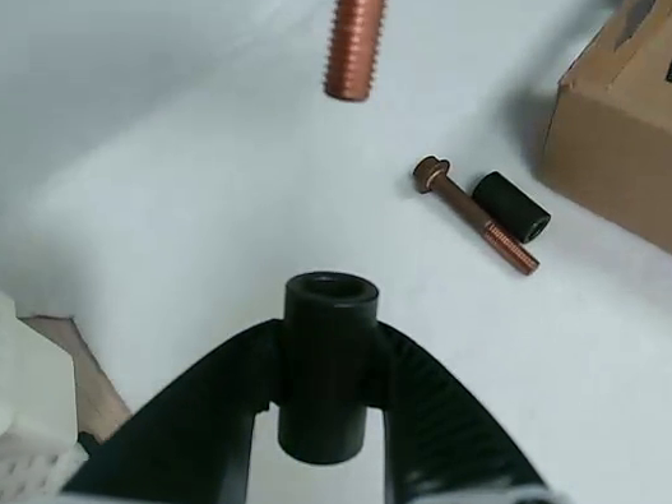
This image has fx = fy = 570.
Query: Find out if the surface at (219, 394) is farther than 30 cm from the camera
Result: no
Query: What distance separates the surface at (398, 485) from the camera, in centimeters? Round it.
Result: 8 cm
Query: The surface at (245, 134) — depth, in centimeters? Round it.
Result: 33 cm
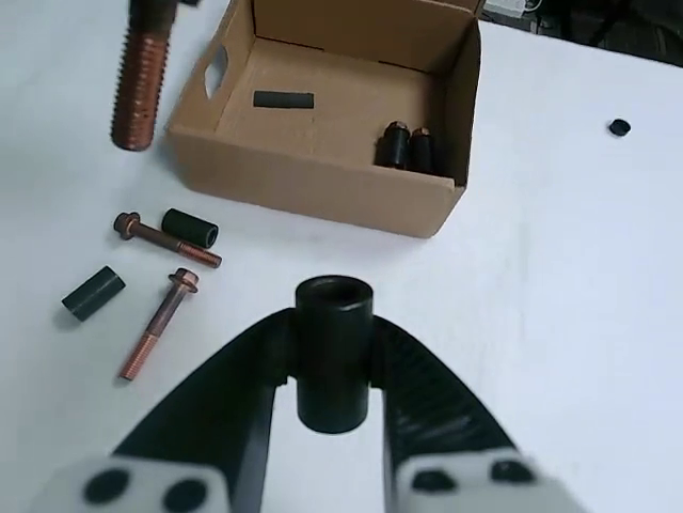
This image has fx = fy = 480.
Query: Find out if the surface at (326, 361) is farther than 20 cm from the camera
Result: no
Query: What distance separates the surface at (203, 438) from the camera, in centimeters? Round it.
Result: 9 cm
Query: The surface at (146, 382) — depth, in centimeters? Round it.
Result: 29 cm
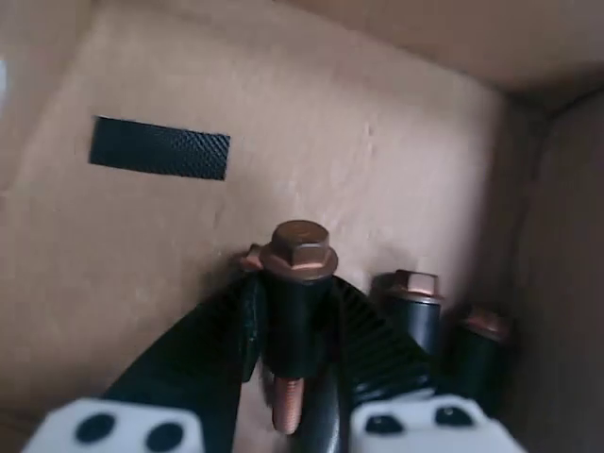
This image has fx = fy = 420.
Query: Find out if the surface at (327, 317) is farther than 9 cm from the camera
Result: yes
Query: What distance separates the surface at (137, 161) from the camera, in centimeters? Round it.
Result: 16 cm
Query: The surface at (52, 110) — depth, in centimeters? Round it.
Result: 16 cm
